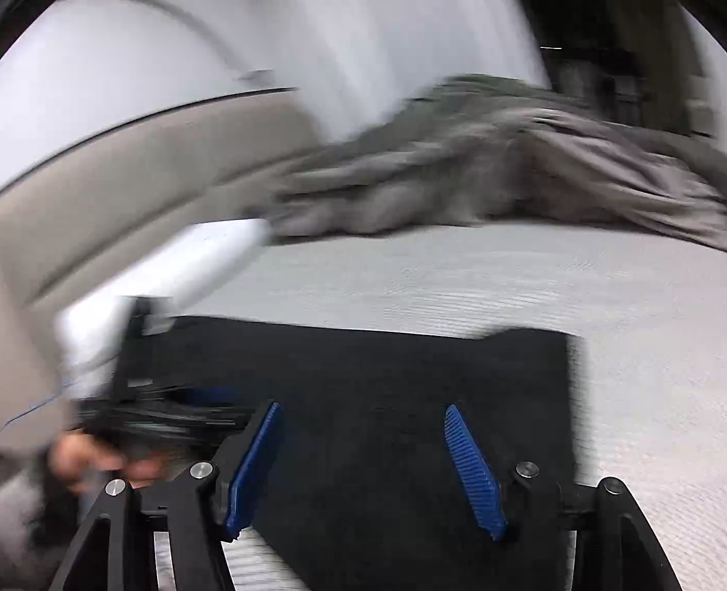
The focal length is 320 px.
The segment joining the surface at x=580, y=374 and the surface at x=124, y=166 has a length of 154.4 centimetres.
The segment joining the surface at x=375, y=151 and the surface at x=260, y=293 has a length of 39.4 centimetres.
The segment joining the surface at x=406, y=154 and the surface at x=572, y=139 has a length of 34.9 centimetres.
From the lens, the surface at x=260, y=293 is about 63.8 centimetres away.
